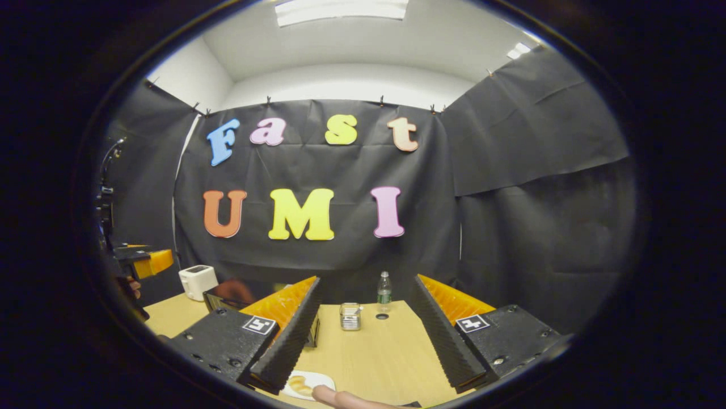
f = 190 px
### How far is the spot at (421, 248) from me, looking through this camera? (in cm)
roughly 97.7 centimeters

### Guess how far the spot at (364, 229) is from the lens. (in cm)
roughly 95.1 centimeters

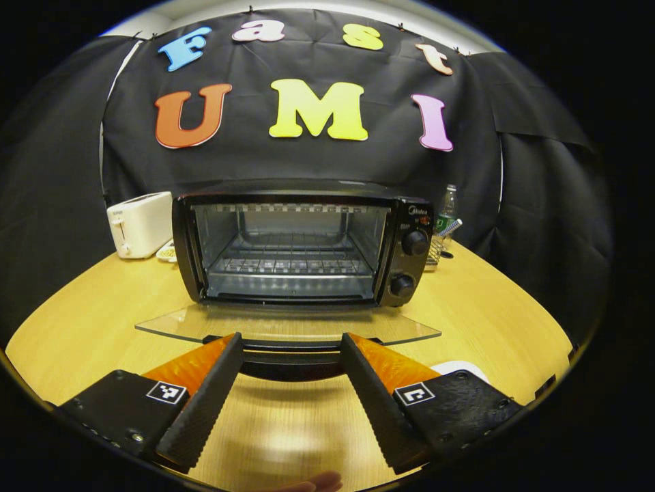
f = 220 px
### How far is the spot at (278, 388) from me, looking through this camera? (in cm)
roughly 17.7 centimeters

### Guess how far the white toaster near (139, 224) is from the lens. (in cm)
roughly 36.1 centimeters

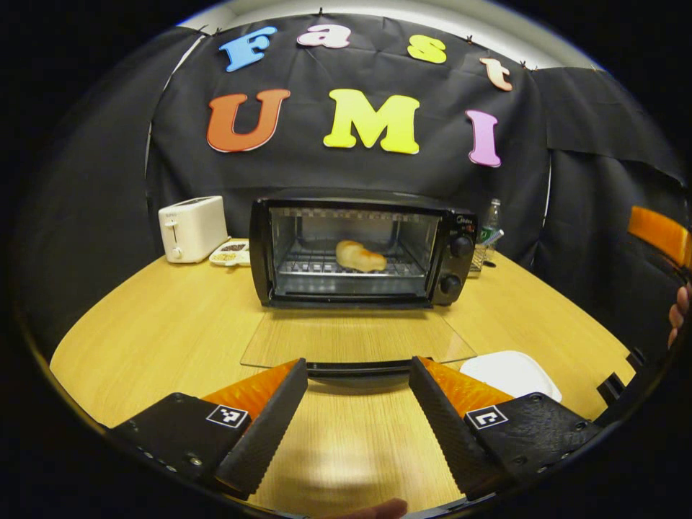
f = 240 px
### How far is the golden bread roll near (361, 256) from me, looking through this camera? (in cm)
roughly 34.8 centimeters

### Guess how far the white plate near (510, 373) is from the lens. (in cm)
roughly 19.5 centimeters

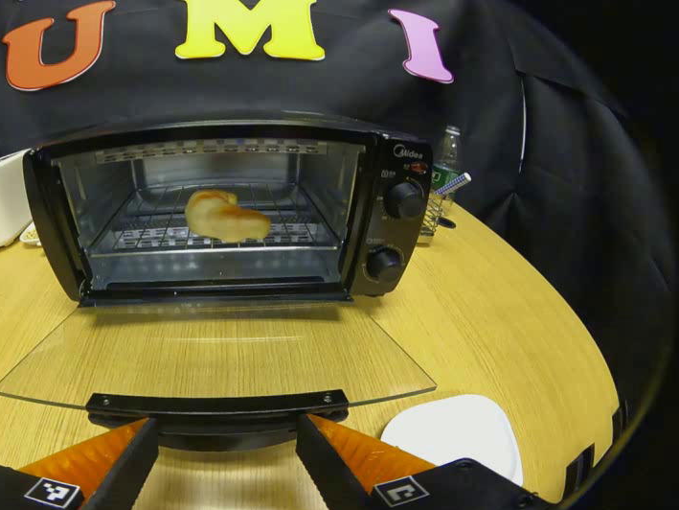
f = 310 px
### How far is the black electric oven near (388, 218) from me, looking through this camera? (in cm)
roughly 25.1 centimeters

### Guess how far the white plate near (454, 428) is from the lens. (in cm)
roughly 19.5 centimeters

